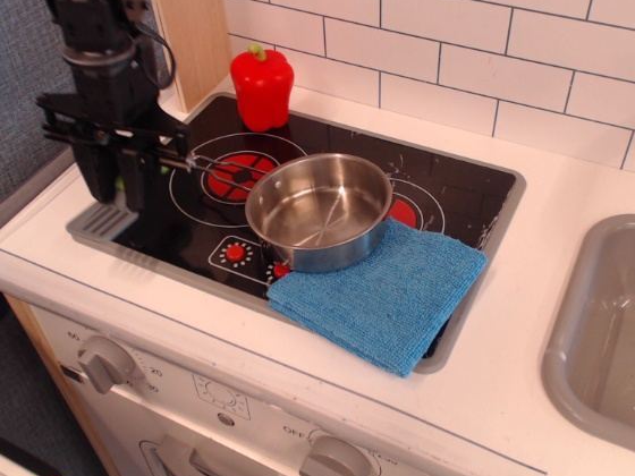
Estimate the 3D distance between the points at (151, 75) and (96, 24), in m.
0.060
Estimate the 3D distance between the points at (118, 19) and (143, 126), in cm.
6.3
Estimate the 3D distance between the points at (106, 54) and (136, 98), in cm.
3.9
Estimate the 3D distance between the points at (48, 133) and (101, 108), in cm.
6.1
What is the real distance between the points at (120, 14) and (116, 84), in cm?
4.0
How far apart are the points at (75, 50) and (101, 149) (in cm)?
7.3
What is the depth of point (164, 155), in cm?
42.7
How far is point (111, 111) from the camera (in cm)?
40.9
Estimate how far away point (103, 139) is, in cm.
43.5
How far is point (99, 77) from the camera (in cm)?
39.6
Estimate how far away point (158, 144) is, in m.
0.435
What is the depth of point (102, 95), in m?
0.403
